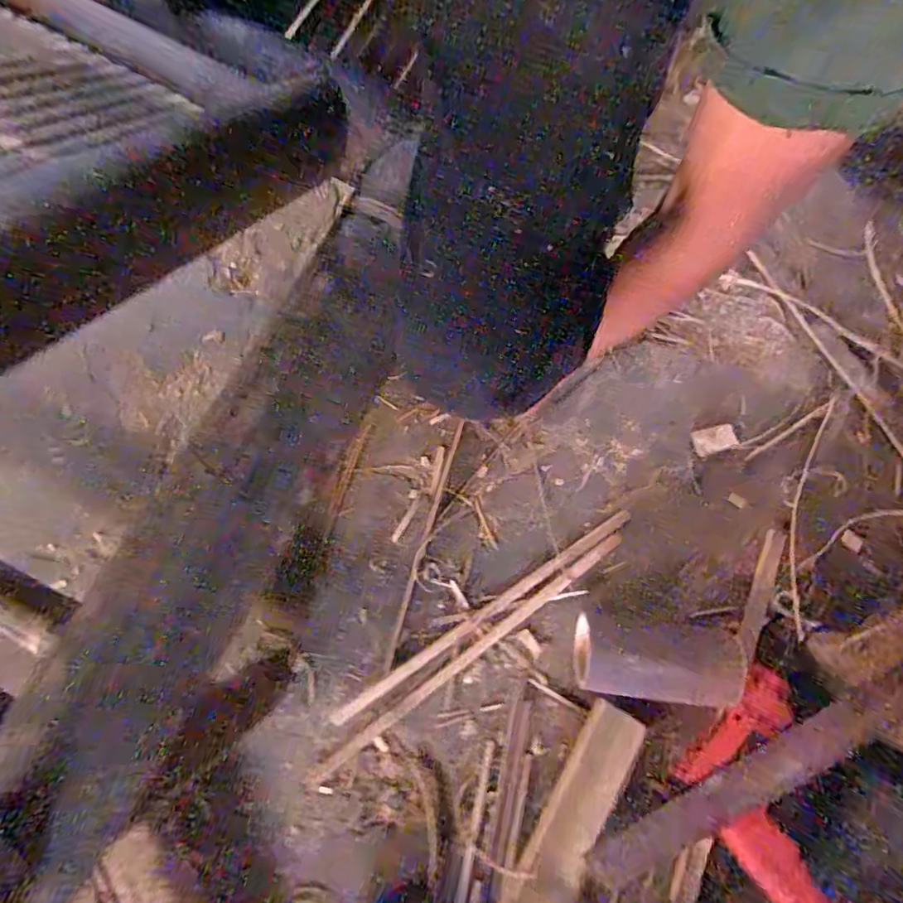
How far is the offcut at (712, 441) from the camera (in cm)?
66.9
